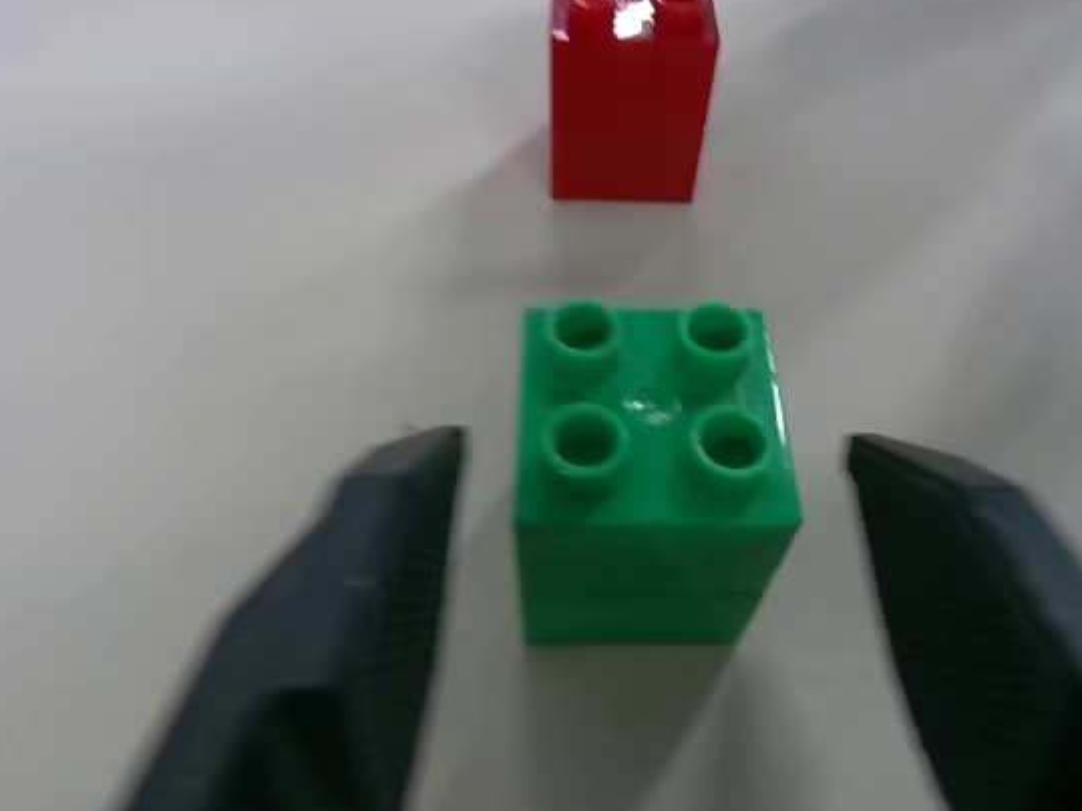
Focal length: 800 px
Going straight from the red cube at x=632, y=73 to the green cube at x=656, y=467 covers 10.1 cm.
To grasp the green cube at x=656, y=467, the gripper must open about 3.2 cm.
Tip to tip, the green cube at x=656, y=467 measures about 4.8 cm.
